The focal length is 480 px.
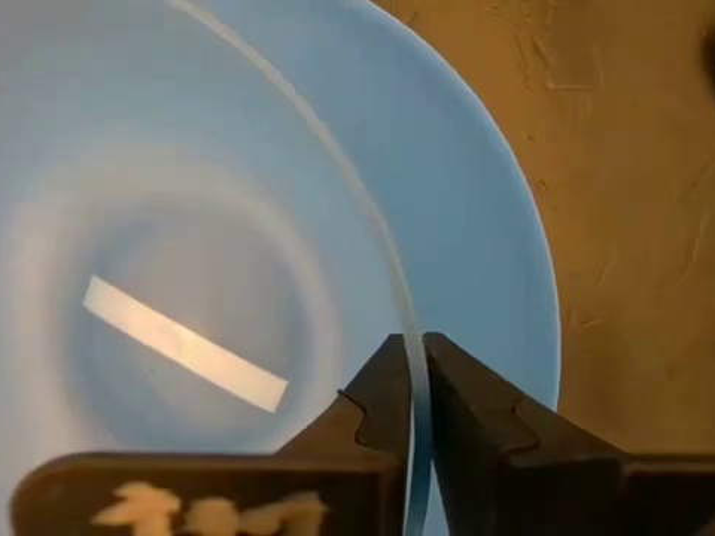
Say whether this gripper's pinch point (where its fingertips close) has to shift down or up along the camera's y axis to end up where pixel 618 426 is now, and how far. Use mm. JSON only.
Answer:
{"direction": "down", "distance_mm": 31}

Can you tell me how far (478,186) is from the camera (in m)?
0.142

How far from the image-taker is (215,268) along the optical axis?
0.156 metres

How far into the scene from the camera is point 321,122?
0.156 metres

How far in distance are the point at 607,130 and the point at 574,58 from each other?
0.026 metres

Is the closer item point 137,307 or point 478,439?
point 478,439

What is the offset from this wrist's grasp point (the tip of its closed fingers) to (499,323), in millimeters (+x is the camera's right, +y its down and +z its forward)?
(29, -3, 33)

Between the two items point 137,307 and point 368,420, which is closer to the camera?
point 368,420

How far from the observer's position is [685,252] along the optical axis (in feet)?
0.484

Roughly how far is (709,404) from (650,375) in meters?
0.019

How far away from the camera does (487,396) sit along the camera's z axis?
0.072m

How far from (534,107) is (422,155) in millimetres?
43

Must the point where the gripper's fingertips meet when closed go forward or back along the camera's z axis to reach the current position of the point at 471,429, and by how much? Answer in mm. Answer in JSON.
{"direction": "back", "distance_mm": 40}

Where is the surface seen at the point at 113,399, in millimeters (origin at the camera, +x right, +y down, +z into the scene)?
(-81, 44, 161)

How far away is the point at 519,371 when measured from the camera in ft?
0.454

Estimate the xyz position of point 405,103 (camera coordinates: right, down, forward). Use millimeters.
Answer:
(15, -50, 147)

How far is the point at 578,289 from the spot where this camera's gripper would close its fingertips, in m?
0.074

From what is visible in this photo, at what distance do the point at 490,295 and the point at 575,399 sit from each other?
47 millimetres

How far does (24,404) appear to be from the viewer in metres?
0.154

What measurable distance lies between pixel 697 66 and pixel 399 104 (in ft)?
0.312

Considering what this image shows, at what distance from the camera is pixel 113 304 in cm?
16.0

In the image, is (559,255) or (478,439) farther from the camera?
(559,255)

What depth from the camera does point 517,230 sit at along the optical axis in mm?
138

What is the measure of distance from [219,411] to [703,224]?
16.6cm

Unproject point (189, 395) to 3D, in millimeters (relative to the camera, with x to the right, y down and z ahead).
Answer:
(-55, 42, 160)
